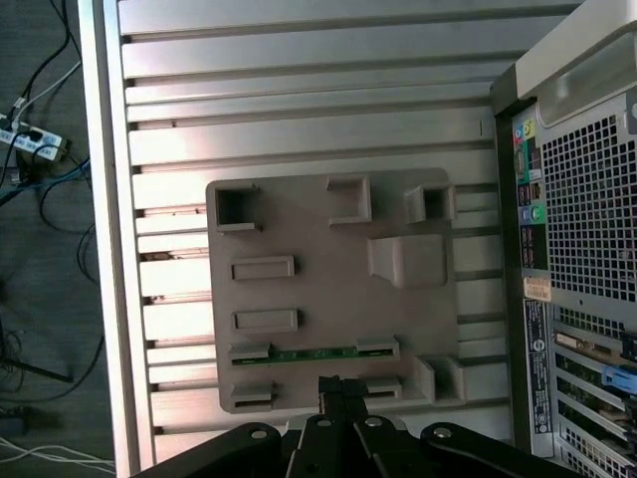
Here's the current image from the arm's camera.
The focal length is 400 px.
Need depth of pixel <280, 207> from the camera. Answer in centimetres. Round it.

35 cm

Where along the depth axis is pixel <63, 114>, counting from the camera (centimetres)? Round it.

117 cm

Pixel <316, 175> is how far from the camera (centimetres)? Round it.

35 cm

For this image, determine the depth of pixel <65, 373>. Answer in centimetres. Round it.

117 cm

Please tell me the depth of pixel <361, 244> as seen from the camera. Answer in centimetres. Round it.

35 cm

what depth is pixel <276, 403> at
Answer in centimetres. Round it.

35 cm

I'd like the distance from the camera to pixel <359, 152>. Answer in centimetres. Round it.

36 cm

